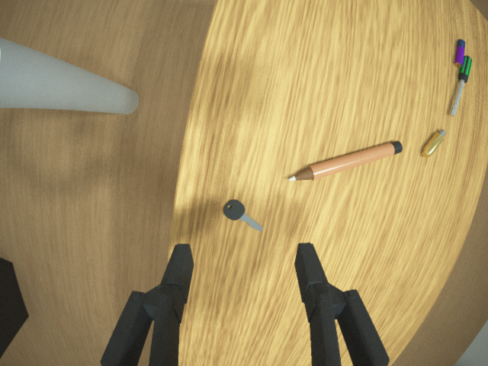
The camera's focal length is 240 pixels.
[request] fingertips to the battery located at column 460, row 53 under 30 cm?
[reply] no
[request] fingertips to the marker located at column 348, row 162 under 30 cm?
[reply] yes
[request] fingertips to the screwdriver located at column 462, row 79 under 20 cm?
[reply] no
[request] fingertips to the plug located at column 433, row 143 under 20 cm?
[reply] no
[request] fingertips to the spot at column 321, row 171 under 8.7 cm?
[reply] no
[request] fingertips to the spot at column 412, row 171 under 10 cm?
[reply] no
